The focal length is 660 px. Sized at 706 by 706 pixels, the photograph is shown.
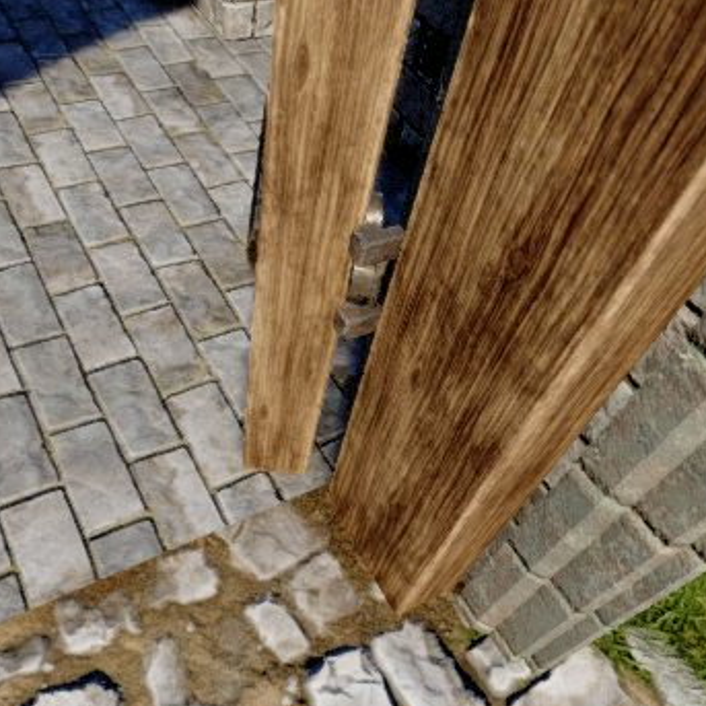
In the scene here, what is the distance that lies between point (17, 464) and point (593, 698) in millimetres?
1756

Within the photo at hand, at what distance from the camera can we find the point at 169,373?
2171mm

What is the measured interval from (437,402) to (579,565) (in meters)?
0.49

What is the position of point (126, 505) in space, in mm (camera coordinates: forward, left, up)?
(1832, 658, -447)

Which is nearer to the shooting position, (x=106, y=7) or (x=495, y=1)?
(x=495, y=1)

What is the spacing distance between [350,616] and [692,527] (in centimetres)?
97

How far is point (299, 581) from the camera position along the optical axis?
180 centimetres

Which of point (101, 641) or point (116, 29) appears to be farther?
point (116, 29)

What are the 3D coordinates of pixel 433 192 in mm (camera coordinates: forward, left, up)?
(1140, -128, 254)

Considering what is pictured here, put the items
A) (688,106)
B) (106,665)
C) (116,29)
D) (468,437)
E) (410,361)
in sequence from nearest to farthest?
(688,106), (468,437), (410,361), (106,665), (116,29)

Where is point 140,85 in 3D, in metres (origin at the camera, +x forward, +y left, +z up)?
(3.24, 1.01, 1.23)

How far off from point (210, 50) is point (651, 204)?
3241 millimetres

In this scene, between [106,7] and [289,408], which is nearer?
[289,408]

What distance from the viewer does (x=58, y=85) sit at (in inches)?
123

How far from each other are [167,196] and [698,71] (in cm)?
234

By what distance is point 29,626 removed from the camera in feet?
5.20

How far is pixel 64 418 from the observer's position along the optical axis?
1.98m

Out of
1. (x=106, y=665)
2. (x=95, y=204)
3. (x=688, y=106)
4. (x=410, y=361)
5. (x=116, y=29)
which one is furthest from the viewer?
(x=116, y=29)

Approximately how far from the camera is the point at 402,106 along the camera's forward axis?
3.01 metres

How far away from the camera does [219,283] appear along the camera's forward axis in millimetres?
2484

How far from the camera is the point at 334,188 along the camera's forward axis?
1223mm

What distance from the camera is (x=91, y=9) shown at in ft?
11.9

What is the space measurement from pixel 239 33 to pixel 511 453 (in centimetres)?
318
